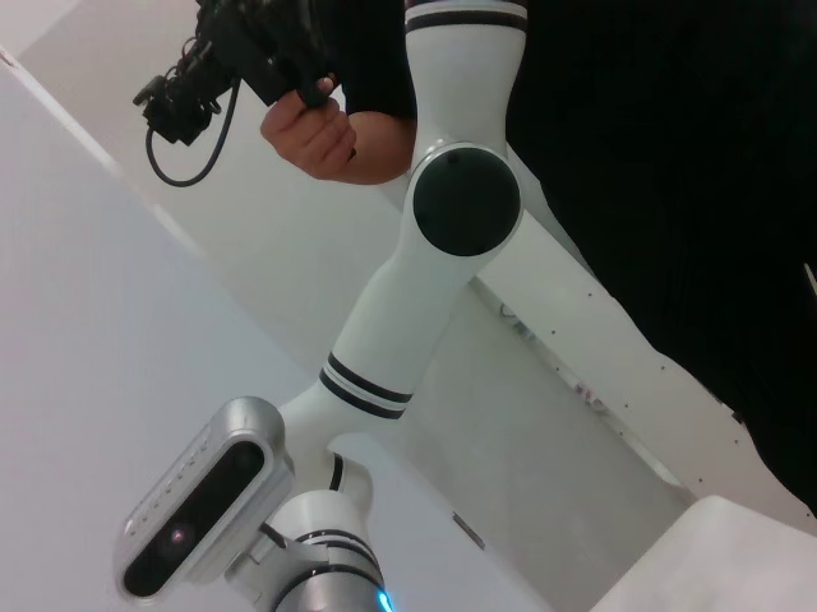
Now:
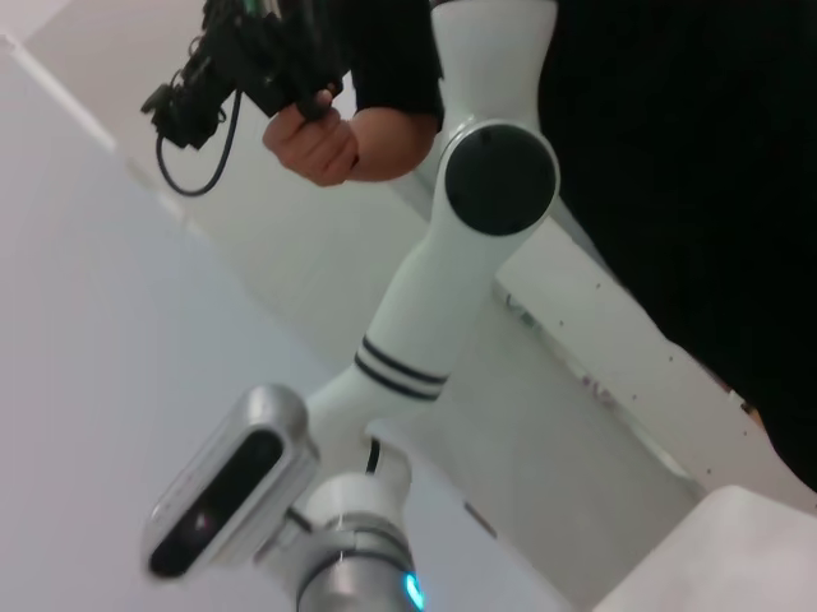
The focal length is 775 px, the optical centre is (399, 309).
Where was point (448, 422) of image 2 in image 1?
[441, 431]
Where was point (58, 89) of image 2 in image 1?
[52, 106]
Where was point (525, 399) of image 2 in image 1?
[517, 408]
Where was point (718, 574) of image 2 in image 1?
[699, 585]
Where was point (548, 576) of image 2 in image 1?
[540, 585]
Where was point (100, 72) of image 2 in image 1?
[96, 82]
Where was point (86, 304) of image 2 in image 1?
[79, 317]
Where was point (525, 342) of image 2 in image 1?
[518, 351]
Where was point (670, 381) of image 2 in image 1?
[662, 391]
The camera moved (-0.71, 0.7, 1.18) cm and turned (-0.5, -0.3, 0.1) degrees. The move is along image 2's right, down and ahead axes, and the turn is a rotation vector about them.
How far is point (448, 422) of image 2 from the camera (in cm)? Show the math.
Same point in image 1: (441, 431)
Lens distortion: small
With the camera's turn undone = (441, 431) rotated by (0.5, 0.3, -0.1) degrees = (445, 424)
Shift in x = 445 - 448 = -3 px, too small to triangulate
Depth ≈ 184.5 cm
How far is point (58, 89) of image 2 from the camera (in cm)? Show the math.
Same point in image 1: (52, 106)
Lens distortion: small
With the camera's turn undone = (52, 106) rotated by (0.5, 0.3, -0.1) degrees = (56, 100)
Shift in y = 100 - 89 = 11 px
Pixels from centre = 100 - 309 = -209 px
Depth = (focal length · move down - pixels from centre · move ahead) / shift = (775 · 0.7 - (-209) · 1.18) / 11 = (542.5 - (-246.62)) / 11 = 789.12 / 11 = 71.7 cm
